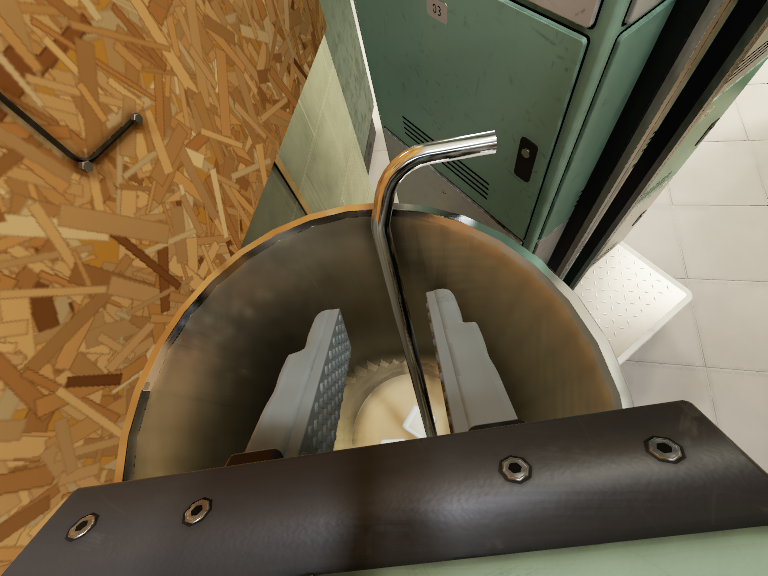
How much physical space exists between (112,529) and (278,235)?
157 millimetres

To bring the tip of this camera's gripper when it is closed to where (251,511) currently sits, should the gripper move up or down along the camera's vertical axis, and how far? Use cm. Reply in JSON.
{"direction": "down", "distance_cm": 2.1}

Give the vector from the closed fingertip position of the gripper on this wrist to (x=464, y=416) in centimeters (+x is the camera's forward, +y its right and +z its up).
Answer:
(-6.9, 1.7, -1.5)

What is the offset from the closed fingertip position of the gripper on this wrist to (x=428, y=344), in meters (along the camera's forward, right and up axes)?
(0.191, 0.040, -0.039)

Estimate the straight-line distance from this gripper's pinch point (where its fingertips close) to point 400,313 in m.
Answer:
0.08

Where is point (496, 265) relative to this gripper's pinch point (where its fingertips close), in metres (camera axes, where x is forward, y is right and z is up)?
(0.037, 0.056, 0.025)

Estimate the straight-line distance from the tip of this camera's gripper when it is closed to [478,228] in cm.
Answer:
6.8

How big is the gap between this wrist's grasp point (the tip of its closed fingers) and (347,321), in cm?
14.6

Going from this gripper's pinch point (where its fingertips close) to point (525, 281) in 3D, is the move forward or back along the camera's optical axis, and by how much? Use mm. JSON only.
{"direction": "forward", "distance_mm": 26}

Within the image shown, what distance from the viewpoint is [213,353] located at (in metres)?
0.21

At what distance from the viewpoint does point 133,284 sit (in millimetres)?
253

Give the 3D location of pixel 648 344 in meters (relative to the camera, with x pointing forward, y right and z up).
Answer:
(1.195, 0.858, -0.183)

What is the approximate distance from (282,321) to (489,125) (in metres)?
0.34

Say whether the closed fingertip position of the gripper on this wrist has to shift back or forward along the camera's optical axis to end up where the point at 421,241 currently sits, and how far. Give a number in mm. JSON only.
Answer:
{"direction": "forward", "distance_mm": 56}

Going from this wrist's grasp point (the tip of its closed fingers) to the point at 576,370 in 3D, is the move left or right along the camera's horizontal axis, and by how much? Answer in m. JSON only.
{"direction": "right", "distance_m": 0.086}

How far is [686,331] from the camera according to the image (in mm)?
1191

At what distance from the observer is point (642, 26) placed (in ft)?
0.91

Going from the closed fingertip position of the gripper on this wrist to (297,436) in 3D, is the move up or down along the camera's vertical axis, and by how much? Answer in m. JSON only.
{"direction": "down", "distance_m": 0.022}

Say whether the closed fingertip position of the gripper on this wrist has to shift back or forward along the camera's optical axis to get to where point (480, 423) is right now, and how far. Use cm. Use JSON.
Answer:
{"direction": "back", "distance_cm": 7.3}

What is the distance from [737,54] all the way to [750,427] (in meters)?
1.16
